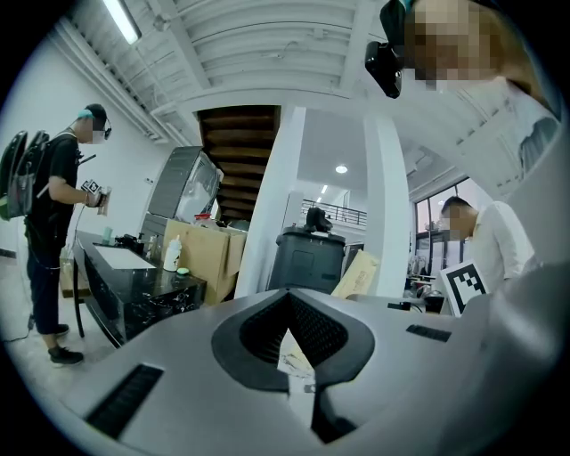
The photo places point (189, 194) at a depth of 119.5 cm.
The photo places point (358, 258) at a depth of 21.7 cm.
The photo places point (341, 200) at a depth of 698.4 cm.
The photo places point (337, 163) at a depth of 558.9 cm.
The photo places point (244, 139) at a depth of 176.5 cm.
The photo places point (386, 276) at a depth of 65.5 cm.
